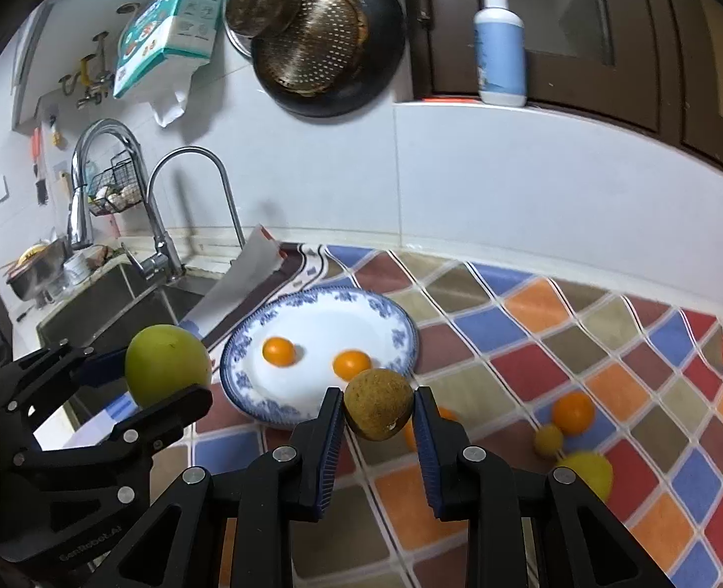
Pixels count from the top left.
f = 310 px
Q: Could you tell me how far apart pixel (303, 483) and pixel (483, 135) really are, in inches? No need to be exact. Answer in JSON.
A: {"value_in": 15}
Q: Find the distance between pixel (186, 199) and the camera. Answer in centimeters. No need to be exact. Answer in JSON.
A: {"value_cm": 59}
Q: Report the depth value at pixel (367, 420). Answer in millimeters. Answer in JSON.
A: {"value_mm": 107}
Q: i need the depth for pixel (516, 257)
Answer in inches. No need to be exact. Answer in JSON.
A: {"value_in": 14}
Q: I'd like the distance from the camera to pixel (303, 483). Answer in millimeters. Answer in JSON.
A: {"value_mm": 70}
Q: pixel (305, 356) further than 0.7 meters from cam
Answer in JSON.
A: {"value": false}
